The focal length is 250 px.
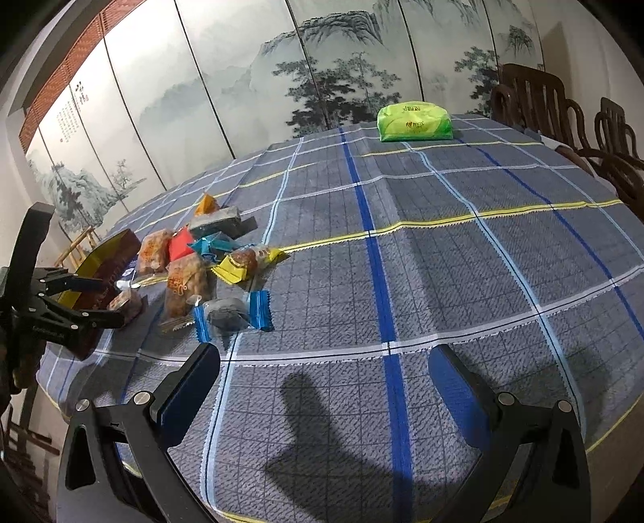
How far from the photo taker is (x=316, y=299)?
0.574 feet

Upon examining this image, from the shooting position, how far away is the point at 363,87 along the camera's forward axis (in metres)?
0.872

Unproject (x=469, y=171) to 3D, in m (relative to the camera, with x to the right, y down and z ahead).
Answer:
(0.187, -0.129, 0.256)

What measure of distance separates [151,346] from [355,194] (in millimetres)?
267

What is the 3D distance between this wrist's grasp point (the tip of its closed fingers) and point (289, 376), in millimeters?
33

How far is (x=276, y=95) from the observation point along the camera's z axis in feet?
2.925

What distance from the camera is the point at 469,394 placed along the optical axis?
2.56 inches

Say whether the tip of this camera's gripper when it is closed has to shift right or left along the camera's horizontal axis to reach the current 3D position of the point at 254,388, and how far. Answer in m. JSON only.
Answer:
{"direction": "left", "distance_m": 0.043}

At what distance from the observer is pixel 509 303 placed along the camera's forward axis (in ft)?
0.411

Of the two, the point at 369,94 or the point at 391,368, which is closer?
the point at 391,368

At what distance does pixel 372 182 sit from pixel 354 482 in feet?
0.957

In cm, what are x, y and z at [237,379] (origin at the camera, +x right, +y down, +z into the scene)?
(-5.5, 6.9, 14.3)

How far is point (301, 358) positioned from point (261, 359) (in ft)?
0.092

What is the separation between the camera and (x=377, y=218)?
227mm

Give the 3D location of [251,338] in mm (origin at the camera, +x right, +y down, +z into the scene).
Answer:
(-50, 46, 165)

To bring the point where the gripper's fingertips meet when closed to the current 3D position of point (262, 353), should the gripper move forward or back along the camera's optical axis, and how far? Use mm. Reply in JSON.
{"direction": "forward", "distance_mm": 24}

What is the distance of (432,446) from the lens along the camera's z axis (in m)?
0.087

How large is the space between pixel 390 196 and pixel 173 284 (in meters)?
0.237

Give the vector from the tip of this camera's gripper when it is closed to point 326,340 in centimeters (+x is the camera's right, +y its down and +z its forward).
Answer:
(0.1, 0.5, 1.9)

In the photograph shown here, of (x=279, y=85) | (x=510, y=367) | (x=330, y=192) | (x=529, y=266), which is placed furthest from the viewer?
(x=279, y=85)

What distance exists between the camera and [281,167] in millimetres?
430

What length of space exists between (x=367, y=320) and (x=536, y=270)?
13.5 cm

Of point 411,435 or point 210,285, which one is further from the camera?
point 210,285

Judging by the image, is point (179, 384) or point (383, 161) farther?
point (383, 161)

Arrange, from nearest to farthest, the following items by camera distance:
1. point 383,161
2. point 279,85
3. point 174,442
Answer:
point 174,442, point 383,161, point 279,85

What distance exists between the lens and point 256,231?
0.892ft

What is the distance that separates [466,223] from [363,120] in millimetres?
1037
